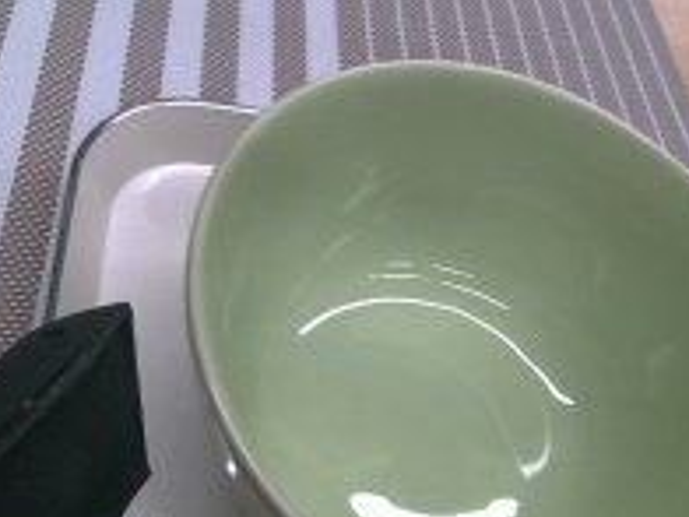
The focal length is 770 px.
Compute the norm of the vector from the surface at (497,65) to the surface at (22,135).
[A] 16.6 centimetres [B] 8.4 centimetres
A
Compute the norm of the vector from the surface at (356,466) to the surface at (469,314).
[A] 4.8 centimetres [B] 1.3 centimetres [C] 2.5 centimetres [D] 0.6 centimetres
A
Compute the norm of the vector from the surface at (110,103) to the surface at (26,378).
[A] 10.4 centimetres [B] 26.4 centimetres [C] 16.6 centimetres [D] 42.0 centimetres
C
How much further from the lens than the surface at (493,223) is the surface at (497,65)?
[A] 10.1 centimetres [B] 44.1 centimetres [C] 21.1 centimetres [D] 92.2 centimetres
A
From the camera, how far is the surface at (356,466)?
[A] 17.3 centimetres [B] 36.4 centimetres [C] 161.0 centimetres [D] 76.6 centimetres
A
